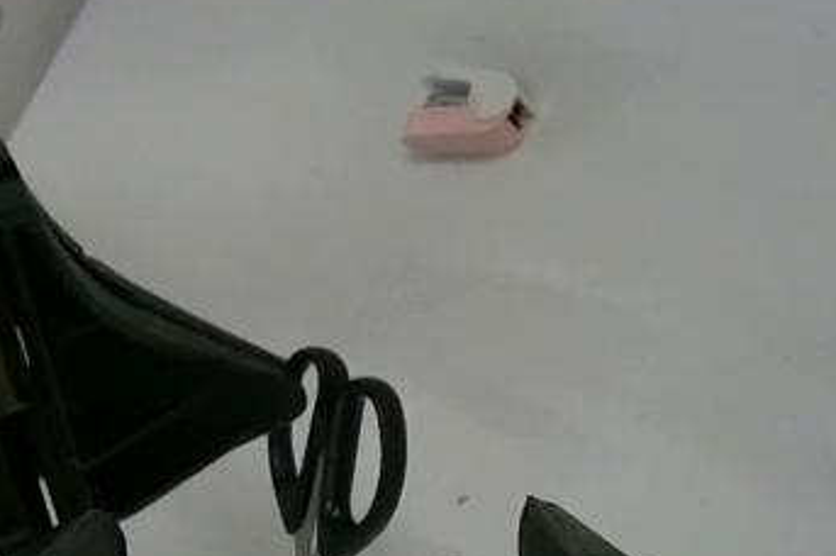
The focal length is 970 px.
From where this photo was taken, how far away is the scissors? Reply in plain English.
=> Looks like 29 cm.
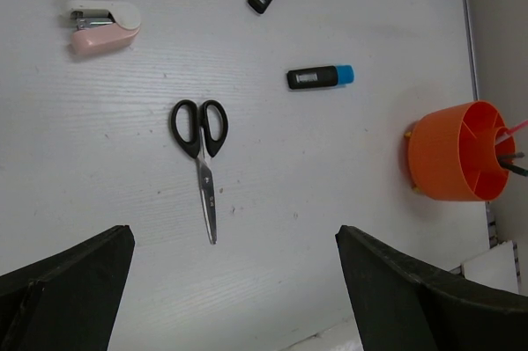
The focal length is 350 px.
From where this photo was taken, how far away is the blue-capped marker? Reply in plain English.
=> Looks like 45 cm.
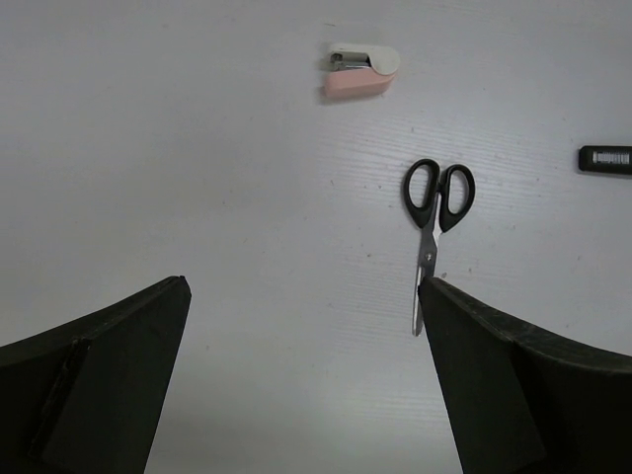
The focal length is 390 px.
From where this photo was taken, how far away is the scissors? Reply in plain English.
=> Looks like 34 cm.
